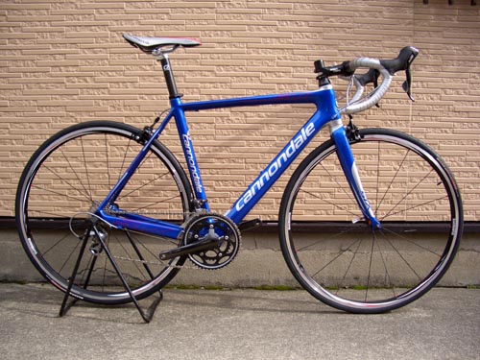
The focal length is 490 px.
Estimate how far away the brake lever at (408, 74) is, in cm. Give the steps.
Endpoints: (413, 46), (409, 99)
Real span ≈ 16.2 cm
Span in the image = √((413 - 409)² + (99 - 46)²) = 53 px
Depth = focal length · real span / span in the image = 490 · 16.2 / 53 = 149.8 cm
